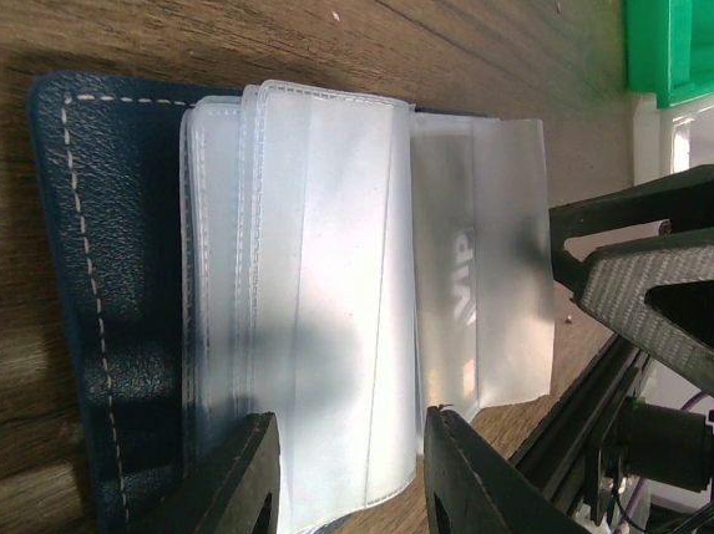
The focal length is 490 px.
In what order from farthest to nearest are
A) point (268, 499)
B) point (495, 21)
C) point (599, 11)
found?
point (599, 11) > point (495, 21) > point (268, 499)

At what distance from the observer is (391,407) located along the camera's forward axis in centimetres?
11.7

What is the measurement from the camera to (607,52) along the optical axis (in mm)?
360

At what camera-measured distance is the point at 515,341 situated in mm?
163

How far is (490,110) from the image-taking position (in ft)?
0.636

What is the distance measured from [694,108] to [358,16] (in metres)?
0.401

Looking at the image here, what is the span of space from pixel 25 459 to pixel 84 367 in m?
0.015

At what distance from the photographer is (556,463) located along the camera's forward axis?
305 millimetres

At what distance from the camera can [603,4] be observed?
13.42 inches

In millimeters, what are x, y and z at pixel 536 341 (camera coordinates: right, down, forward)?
(61, 25, 166)

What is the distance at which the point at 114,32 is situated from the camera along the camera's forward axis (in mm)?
75

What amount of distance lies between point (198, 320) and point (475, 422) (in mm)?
149

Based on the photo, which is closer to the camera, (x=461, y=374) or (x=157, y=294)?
(x=157, y=294)

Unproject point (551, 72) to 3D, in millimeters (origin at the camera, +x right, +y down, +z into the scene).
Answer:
(101, -101, 254)

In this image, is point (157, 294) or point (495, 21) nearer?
point (157, 294)

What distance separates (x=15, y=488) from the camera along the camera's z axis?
0.068 m

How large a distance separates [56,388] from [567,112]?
289 mm

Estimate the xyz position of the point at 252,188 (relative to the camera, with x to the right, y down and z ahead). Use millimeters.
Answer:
(-18, -13, 81)

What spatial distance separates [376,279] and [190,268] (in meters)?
0.041

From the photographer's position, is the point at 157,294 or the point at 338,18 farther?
the point at 338,18

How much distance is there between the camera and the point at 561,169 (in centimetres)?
27.8

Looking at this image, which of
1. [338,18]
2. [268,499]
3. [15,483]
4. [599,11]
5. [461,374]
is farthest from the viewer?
[599,11]

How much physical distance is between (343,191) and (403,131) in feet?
0.071
